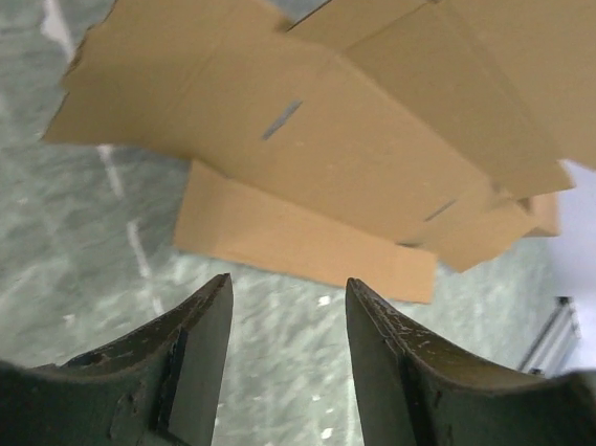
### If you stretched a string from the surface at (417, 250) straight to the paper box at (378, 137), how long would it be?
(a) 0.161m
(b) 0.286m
(a)

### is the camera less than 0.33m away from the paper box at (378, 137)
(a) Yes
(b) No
(a)

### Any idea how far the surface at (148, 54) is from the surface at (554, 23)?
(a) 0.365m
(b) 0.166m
(b)

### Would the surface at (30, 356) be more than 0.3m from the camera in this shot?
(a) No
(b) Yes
(a)

